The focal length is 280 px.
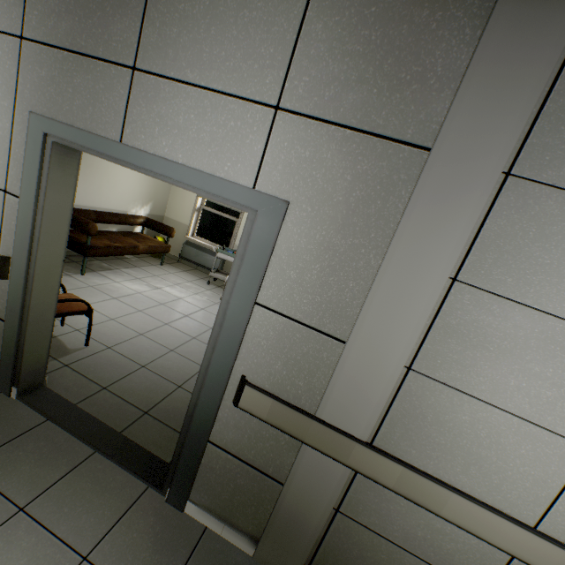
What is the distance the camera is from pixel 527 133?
116cm

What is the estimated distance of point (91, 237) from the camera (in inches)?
185

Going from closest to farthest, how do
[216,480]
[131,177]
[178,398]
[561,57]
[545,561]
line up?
[561,57] → [545,561] → [216,480] → [178,398] → [131,177]

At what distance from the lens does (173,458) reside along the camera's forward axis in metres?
1.94

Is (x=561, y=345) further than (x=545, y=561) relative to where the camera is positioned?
No

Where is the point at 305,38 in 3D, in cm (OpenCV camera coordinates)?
(11, -117, 135)

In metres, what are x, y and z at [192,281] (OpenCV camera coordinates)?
(-2.05, -0.03, 6.46)

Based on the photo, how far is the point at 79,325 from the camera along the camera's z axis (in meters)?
3.52

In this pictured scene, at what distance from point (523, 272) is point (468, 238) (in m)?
0.27

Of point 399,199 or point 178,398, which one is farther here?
point 178,398

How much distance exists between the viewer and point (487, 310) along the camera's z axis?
129 centimetres

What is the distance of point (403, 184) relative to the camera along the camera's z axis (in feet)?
4.33

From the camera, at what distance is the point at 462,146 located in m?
1.21

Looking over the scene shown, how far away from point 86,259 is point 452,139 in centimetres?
540

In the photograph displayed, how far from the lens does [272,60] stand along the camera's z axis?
1410mm

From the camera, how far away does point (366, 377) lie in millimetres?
1466

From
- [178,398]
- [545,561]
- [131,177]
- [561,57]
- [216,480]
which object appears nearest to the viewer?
[561,57]

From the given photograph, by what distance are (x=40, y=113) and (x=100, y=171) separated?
13.5ft

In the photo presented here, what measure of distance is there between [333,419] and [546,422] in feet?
3.17

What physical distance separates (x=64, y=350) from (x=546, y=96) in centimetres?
415

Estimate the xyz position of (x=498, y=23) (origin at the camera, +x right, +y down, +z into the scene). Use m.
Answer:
(0.86, -1.03, 1.12)

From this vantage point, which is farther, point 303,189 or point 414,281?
point 303,189

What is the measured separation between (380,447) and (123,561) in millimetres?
1605
